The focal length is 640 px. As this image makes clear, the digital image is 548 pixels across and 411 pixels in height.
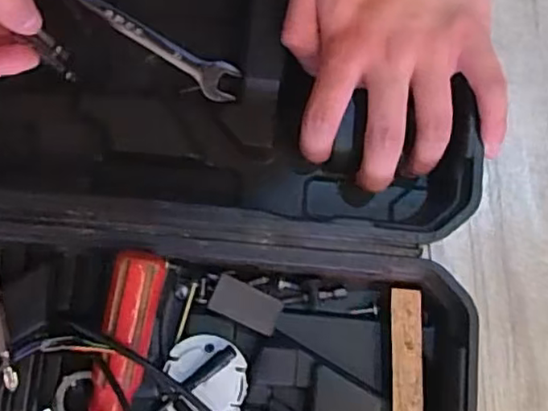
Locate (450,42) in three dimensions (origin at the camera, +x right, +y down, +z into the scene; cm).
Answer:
(9.4, -8.8, 34.0)

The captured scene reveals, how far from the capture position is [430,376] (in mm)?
355

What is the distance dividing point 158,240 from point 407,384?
15.6 centimetres

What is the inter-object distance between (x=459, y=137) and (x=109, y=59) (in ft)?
0.710

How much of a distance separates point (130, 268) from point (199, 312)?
2.50 inches

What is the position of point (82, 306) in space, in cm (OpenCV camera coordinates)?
(-10.6, 5.5, 35.5)

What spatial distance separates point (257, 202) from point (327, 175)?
0.045 m

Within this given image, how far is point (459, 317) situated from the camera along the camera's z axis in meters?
0.339

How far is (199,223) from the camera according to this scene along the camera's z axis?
33.8 cm

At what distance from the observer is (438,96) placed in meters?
0.343

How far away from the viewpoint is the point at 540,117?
0.401 metres

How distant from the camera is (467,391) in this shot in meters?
0.331

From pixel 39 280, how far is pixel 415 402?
0.213 m

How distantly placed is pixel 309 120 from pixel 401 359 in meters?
0.140

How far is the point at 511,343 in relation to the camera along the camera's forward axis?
1.248 feet

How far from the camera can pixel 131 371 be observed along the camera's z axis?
321 millimetres

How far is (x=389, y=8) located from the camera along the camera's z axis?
13.26 inches

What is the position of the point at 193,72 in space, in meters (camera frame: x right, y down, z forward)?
(-0.050, -0.083, 0.392)
